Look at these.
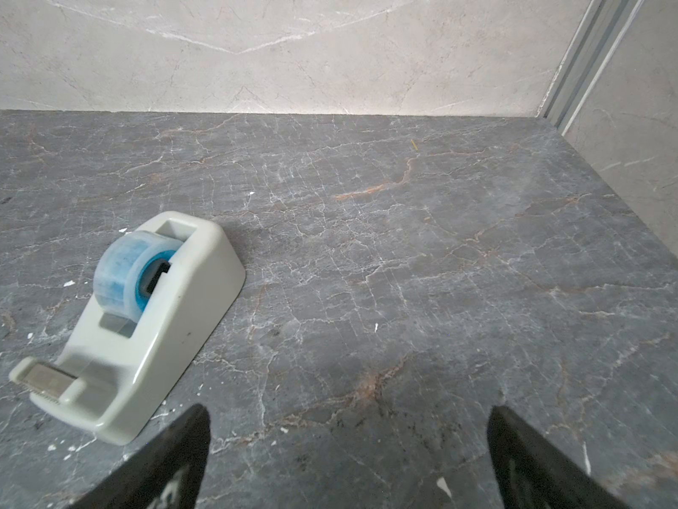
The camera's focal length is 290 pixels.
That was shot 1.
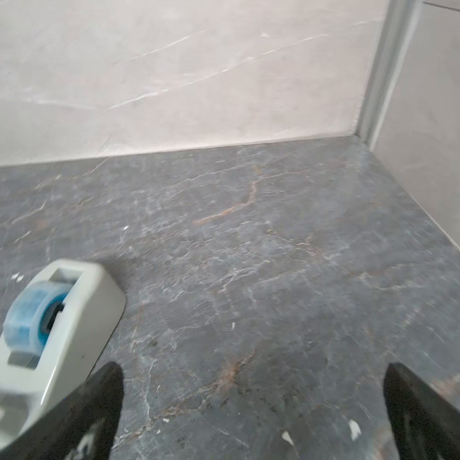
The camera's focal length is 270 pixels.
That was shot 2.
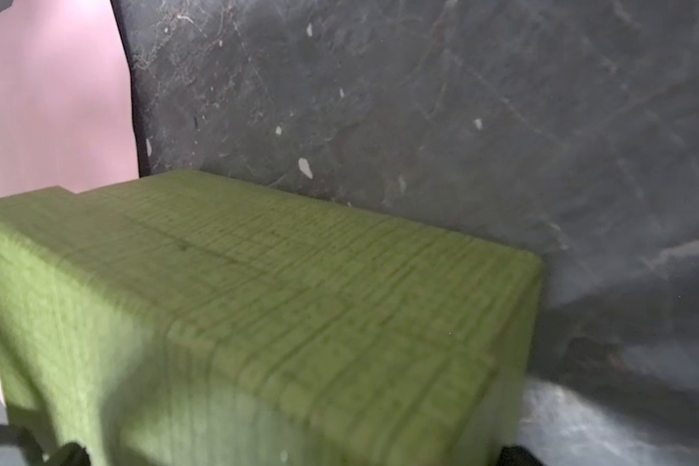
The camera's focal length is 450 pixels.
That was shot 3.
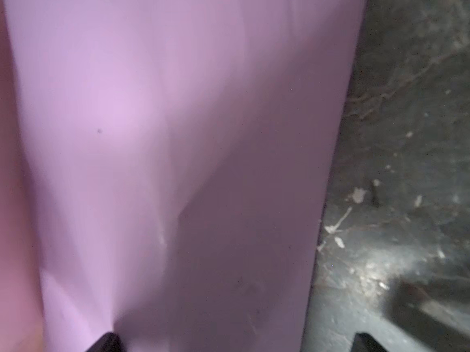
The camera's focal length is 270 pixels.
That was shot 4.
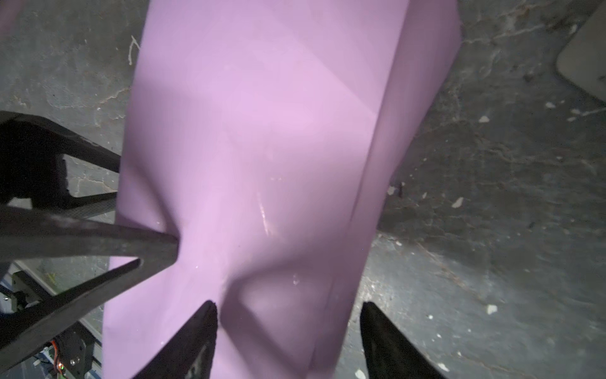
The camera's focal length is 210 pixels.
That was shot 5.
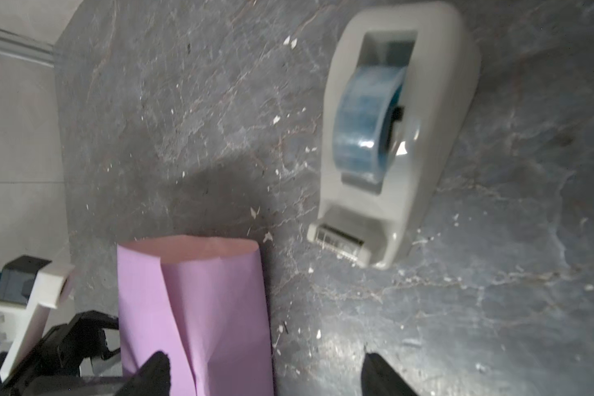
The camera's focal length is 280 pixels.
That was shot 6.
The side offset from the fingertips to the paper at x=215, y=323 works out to 1.3 inches to the left.
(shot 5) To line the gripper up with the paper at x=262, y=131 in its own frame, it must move 2.8 inches up.
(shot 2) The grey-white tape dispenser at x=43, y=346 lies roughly 6.8 inches from the fingertips.
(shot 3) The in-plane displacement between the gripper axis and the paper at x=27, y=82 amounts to 5.8 inches to the left and 1.2 inches up.
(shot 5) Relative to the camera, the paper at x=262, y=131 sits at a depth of 3.0 inches.
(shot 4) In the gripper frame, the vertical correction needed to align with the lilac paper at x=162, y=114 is 2.9 inches up.
